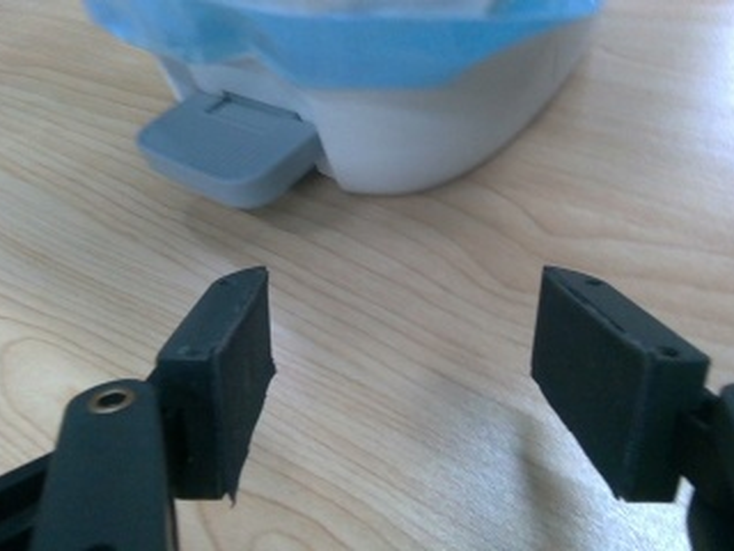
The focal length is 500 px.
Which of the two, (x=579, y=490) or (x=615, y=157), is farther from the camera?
(x=615, y=157)

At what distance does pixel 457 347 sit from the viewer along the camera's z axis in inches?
5.50

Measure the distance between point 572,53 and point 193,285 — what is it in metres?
0.162

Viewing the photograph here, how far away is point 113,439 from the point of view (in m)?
0.060

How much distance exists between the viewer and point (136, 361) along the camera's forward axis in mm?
156

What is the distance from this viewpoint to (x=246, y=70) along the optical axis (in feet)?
0.556

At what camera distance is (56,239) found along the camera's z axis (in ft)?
0.660

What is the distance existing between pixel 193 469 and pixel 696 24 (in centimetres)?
25.5

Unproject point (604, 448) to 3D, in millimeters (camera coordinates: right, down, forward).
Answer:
(35, 26, 74)

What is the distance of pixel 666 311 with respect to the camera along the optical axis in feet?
0.444

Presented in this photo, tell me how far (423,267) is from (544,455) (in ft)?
0.215

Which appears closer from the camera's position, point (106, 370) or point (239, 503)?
point (239, 503)

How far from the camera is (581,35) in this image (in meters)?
0.189

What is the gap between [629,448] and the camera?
67mm

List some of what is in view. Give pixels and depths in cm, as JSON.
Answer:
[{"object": "grey foot pedal", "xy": [228, 145], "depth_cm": 16.6}]

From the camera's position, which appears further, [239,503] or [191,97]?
[191,97]

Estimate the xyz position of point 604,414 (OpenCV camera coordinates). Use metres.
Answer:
(0.035, 0.020, 0.073)

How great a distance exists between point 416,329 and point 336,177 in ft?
0.208
